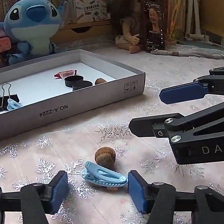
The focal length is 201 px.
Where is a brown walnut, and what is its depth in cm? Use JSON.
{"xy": [105, 157], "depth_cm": 17.6}
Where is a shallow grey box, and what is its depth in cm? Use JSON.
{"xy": [51, 112], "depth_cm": 23.8}
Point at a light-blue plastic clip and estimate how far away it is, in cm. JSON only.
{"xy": [104, 177], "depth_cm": 15.7}
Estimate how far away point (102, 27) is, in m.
0.612
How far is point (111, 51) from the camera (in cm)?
55.0
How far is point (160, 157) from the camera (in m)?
0.191
